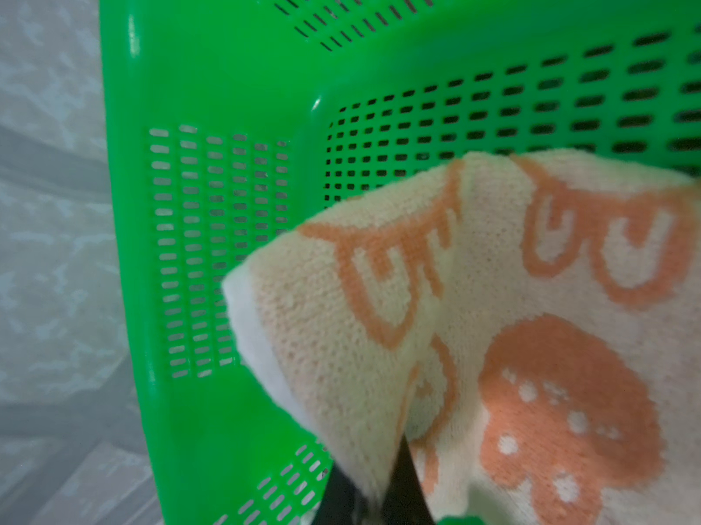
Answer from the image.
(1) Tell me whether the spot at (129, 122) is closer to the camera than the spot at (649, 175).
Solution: No
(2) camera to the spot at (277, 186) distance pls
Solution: 18.6 cm
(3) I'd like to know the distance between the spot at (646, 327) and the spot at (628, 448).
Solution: 3.1 cm
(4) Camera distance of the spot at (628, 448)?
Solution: 7.1 cm
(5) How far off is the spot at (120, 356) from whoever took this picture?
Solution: 20.1 cm
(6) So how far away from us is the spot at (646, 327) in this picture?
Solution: 6.5 cm
